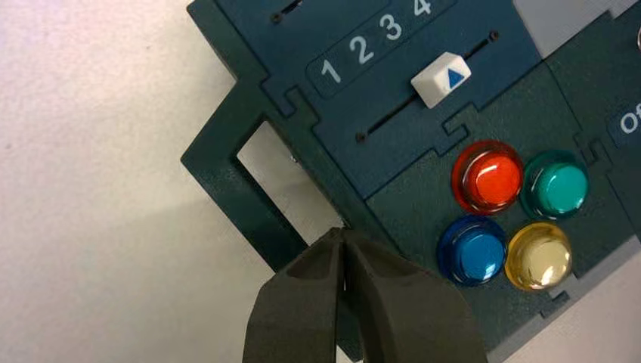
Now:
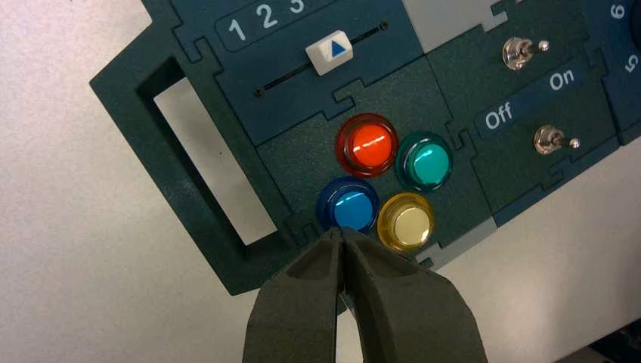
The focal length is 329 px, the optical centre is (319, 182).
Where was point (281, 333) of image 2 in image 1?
on the gripper
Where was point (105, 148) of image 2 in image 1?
[167, 199]
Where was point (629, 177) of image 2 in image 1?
out of view
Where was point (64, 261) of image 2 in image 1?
[116, 311]
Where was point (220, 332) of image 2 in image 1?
out of view
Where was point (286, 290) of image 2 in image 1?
on the gripper
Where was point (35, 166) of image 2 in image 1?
[96, 214]
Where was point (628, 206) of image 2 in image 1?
out of view
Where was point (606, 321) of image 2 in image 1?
out of view
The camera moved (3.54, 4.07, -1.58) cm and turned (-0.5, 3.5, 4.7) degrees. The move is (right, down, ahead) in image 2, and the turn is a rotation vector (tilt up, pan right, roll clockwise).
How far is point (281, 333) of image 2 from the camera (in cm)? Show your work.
Same point in image 1: it moves with the camera, so can't triangulate
Estimated depth: about 6.9 cm
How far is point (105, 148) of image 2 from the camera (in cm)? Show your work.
Same point in image 1: (167, 199)
Lens distortion: small
Corrected for the turn = (167, 199) rotated by (0.5, -3.5, -4.7) degrees = (144, 210)
Disparity in y = 210 - 148 = 62 px
Pixels from centre = 210 - 182 = 28 px
Depth = (focal length * move down - pixels from centre * move ahead) / disparity = (329 * 4.07 - 28 * (-1.58)) / 62 = (1339.03 - (-44.24)) / 62 = 1383.27 / 62 = 22.3 cm
